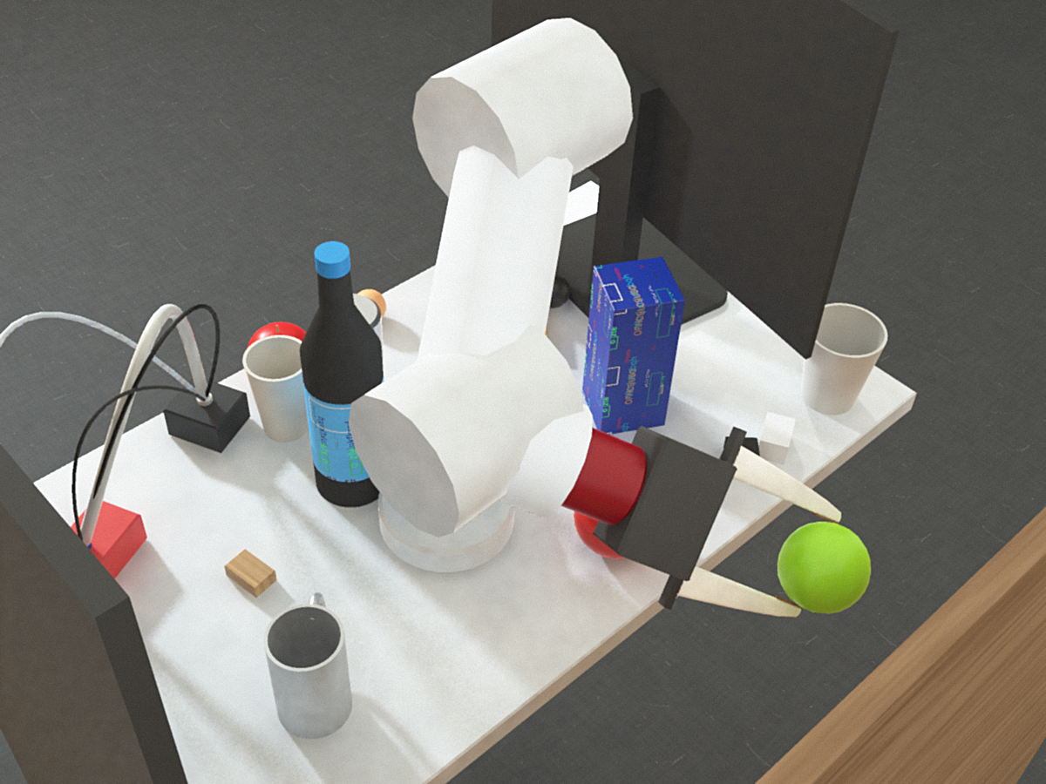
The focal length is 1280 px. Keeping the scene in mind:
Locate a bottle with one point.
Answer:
(338,379)

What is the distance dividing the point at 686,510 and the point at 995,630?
212 millimetres

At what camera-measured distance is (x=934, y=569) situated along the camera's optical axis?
215.1 cm

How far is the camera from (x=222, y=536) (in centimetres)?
126.9

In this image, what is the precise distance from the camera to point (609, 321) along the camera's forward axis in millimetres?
1272

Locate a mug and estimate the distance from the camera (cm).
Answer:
[314, 688], 106.2 cm

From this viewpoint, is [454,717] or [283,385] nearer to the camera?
[454,717]

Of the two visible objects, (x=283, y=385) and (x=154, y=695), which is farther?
(x=283, y=385)

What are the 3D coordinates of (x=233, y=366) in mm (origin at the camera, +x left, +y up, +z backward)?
(549, 49, -2432)

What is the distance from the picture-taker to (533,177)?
0.835m

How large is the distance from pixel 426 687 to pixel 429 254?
1627 mm

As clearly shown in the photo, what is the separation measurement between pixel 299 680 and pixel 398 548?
21.9cm

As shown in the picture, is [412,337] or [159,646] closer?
[159,646]

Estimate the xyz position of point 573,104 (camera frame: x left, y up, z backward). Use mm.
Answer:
(-34, 190, -848)

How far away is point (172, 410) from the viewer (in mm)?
1331

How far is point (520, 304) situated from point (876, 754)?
350 mm

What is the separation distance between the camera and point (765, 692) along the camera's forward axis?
1.972 m

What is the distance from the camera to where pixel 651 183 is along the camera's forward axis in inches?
56.60

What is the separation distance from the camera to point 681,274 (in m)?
1.559
